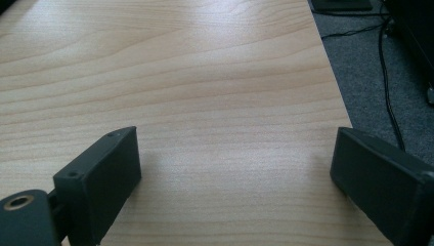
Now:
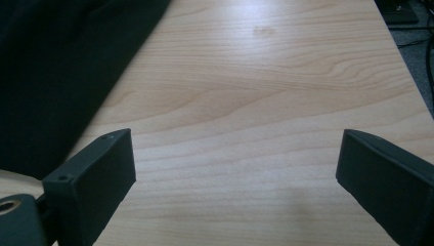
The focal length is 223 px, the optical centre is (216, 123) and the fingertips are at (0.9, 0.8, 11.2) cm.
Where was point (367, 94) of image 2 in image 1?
[266, 30]
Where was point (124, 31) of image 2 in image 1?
out of view
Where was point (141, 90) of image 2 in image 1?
[20, 32]
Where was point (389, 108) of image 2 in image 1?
[285, 42]
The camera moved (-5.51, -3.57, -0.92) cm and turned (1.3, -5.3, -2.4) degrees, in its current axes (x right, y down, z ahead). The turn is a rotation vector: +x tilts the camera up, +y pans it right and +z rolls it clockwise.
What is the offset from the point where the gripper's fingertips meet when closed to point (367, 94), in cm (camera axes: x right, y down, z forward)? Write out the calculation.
Same point in image 1: (266, 30)
Lens distortion: small
With the camera's turn undone = (266, 30) rotated by (-1.3, 5.3, 2.4) degrees = (291, 36)
Disparity in x = 291 - 367 = -76 px
Pixels from centre = 291 - 216 = 75 px
Depth = (focal length * move right - pixels from centre * move ahead) / disparity = (223 * (-5.51) - 75 * (-0.92)) / (-76) = (-1228.73 - (-69)) / (-76) = -1159.73 / (-76) = 15.3 cm
Right of the camera = (x - centre x) * depth / focal length = (367 - 216) * 15.3 / 223 = 10.4 cm
Down from the camera = (y - centre y) * depth / focal length = (94 - 123) * 15.3 / 223 = -2.0 cm
From the fingertips = (right, down, depth) - fingertips = (10.4, -2.0, 15.3) - (0.9, 0.8, 11.2) = (9.5, -2.8, 4.1) cm
Between the fingers? no
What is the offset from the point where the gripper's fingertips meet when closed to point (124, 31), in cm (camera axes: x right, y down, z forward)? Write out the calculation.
Same point in image 1: out of view, so can't triangulate
Depth by eye ≈ 18.5 cm
Right of the camera = (x - centre x) * depth / focal length = (124 - 216) * 18.5 / 223 = -7.6 cm
Down from the camera = (y - centre y) * depth / focal length = (31 - 123) * 18.5 / 223 = -7.6 cm
From the fingertips = (right, down, depth) - fingertips = (-7.6, -7.6, 18.5) - (0.9, 0.8, 11.2) = (-8.5, -8.4, 7.3) cm
Between the fingers? no
